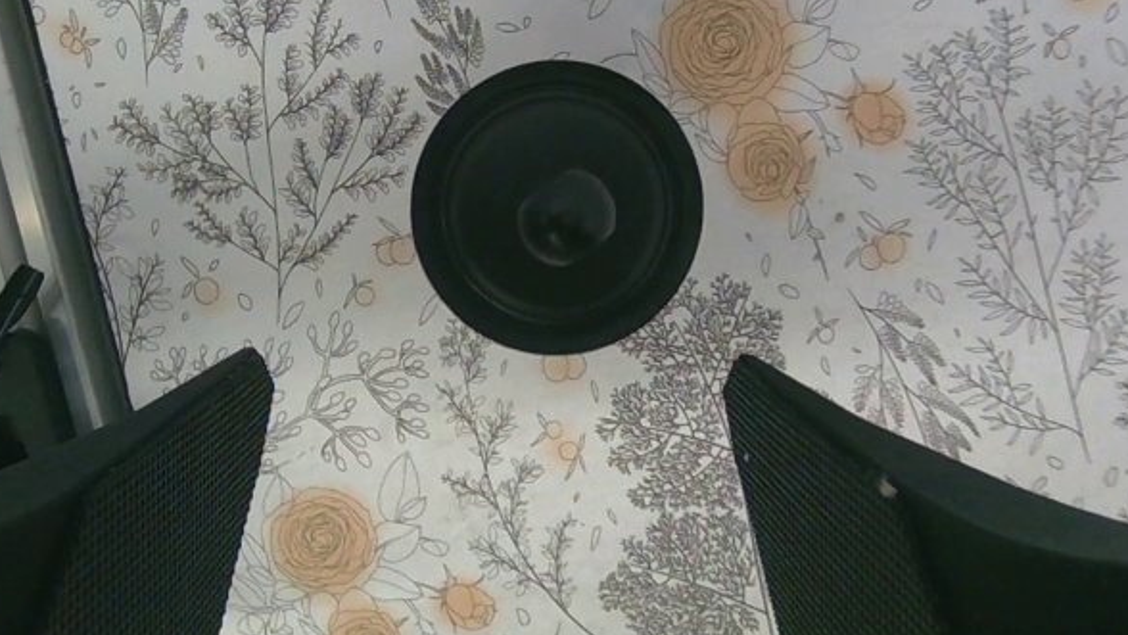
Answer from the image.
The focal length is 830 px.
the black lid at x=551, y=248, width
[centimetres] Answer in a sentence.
The width across the black lid at x=551, y=248 works out to 6.0 centimetres.
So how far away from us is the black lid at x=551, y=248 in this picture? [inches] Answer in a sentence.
Measured from the camera, the black lid at x=551, y=248 is 6.3 inches away.
